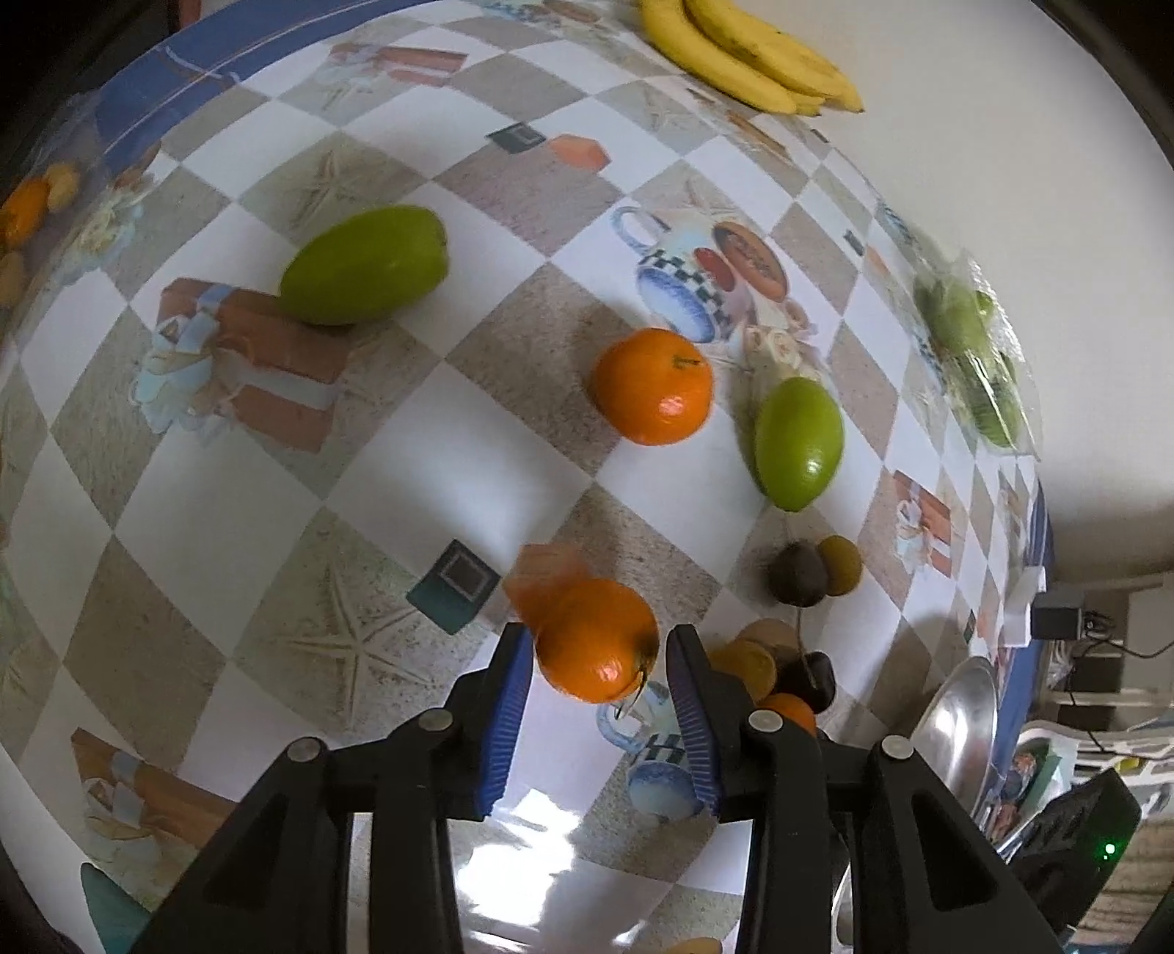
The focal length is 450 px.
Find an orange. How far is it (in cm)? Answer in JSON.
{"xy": [650, 382], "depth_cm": 13.1}
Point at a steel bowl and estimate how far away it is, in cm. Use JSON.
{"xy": [955, 726], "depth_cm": 24.6}
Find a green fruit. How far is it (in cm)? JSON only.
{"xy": [381, 260], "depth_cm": 10.3}
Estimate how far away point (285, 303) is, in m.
0.103
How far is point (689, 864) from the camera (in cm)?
15.3
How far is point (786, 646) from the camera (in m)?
0.180
